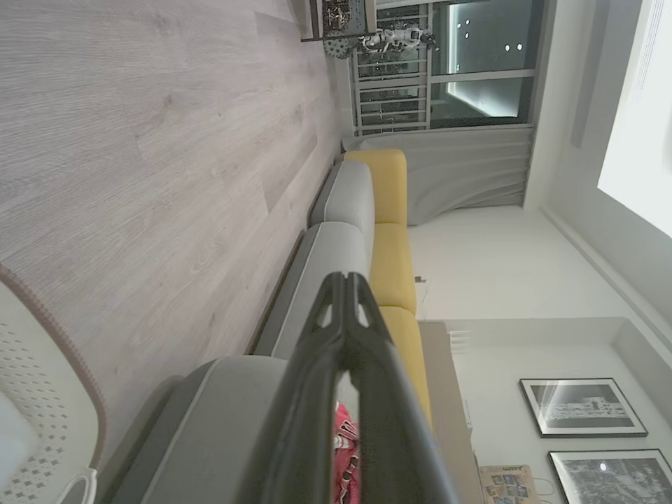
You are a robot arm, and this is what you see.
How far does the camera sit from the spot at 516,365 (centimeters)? 249.7 cm from the camera.
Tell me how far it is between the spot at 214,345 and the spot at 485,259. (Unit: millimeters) Just about 2808 mm.
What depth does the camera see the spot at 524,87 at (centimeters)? It's roughly 374.0 cm from the lens.
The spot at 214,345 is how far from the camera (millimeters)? Its depth is about 996 mm.
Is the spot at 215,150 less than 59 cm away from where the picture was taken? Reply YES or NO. NO
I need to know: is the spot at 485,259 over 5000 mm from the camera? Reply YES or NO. NO
